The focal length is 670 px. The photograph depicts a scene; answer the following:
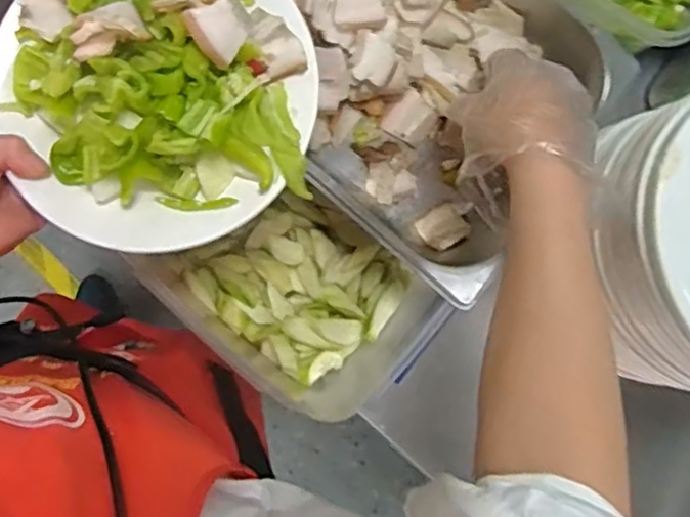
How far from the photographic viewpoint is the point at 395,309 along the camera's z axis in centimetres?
68.2

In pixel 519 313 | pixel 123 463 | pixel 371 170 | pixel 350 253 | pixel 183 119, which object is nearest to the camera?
pixel 123 463

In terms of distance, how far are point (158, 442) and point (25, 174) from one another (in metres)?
0.199

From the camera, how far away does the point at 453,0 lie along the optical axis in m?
0.631

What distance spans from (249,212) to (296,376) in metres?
0.262

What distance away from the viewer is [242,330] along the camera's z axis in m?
0.665

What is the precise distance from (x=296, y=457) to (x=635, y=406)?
79.2cm

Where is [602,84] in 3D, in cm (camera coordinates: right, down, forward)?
(22.2, -15.7, 62.3)

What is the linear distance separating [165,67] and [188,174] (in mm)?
76

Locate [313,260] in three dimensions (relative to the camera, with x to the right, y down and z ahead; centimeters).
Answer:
(-3.4, -0.1, 66.8)

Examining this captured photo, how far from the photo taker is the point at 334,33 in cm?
54.5

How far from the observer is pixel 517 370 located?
45.6 cm

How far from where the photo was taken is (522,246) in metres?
0.476

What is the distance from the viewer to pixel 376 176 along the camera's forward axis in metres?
0.619

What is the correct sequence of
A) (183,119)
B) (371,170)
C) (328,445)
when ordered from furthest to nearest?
(328,445)
(371,170)
(183,119)

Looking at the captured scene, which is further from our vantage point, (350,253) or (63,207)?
(350,253)

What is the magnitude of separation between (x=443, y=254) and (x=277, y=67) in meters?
0.249

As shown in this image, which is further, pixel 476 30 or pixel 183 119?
pixel 476 30

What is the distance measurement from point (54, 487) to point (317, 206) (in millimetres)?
426

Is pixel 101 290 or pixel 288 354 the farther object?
pixel 101 290

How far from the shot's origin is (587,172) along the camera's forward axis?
48.0 cm

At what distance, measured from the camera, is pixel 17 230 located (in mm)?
448

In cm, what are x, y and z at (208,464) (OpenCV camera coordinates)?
(-7.8, 11.1, 38.7)
